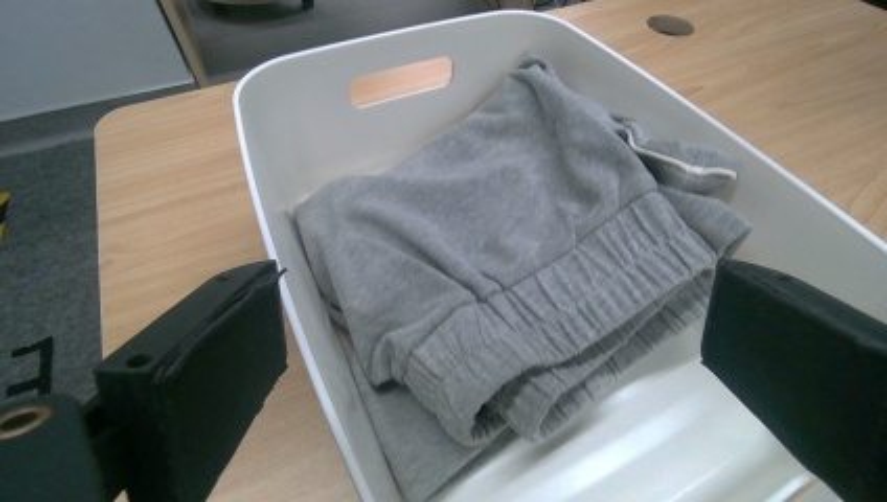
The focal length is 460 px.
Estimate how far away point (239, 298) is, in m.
0.08
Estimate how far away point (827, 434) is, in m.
0.07
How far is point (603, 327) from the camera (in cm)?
18.8
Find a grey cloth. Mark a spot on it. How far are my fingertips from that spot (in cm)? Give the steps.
Where the fingertips would meet: pixel (483, 280), depth ≈ 11.4 cm
Grey cloth: pixel (513, 260), depth ≈ 21.3 cm
Ahead = object depth − fingertip depth = 21.3 − 11.4 = 9.9 cm
Right of the fingertips ≈ 2.3 cm
Down from the fingertips ≈ -0.3 cm
Total distance = √(ahead² + right² + down²) = √(9.9² + 2.3² + (-0.3)²) = 10.2 cm
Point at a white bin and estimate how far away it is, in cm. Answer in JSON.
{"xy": [670, 444], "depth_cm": 21.3}
